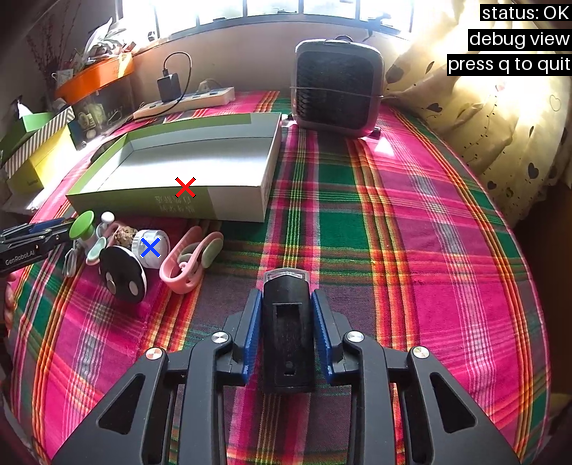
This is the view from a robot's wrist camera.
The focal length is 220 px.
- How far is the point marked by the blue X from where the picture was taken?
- 12.5 centimeters.
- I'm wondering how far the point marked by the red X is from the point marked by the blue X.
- 4.9 centimeters.
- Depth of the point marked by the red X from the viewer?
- 14.1 centimeters.
